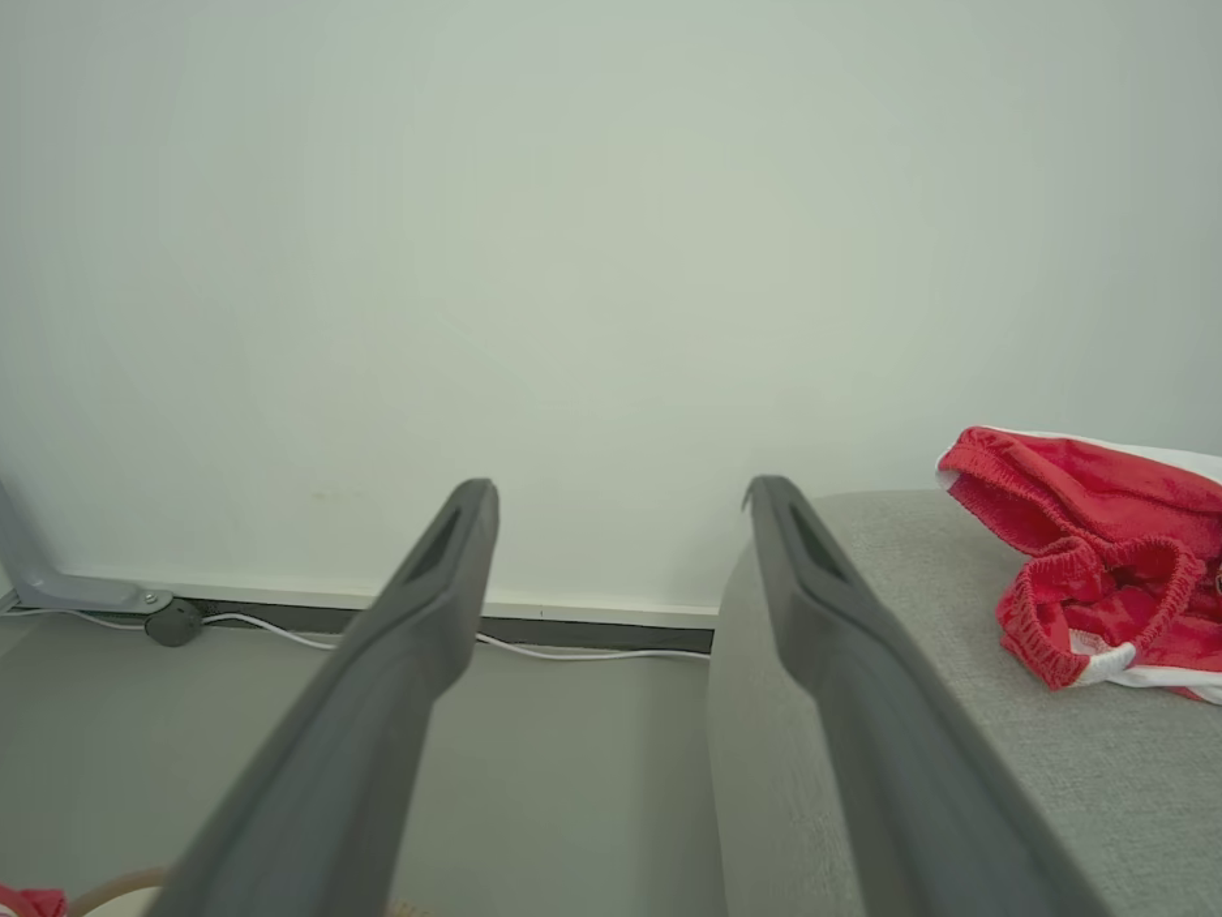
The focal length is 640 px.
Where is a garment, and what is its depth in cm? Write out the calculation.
Pixel: (1175, 566)
Edges: (1174, 689), (1200, 454)
Size in pixels = sqrt((1200 - 1174)^2 + (689 - 454)^2) = 236 px
Physical size ≈ 11.8 cm
Distance = focal length * physical size / size in pixels = 640 * 11.8 / 236 = 32.0 cm
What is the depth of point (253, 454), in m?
0.740
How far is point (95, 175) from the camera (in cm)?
61.3
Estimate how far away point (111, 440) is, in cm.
75.1
